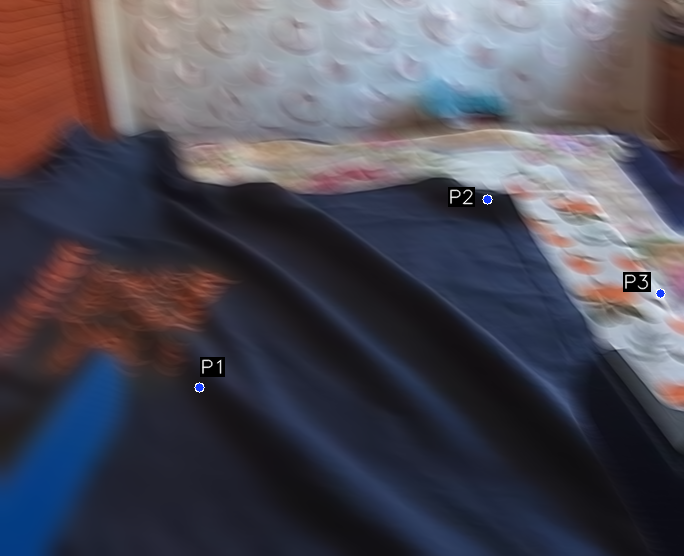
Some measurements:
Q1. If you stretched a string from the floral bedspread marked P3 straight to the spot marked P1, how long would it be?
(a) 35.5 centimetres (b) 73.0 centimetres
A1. a

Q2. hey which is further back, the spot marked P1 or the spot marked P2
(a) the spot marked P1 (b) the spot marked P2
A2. b

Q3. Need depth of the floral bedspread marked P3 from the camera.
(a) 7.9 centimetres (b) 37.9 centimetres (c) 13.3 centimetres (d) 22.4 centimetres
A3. b

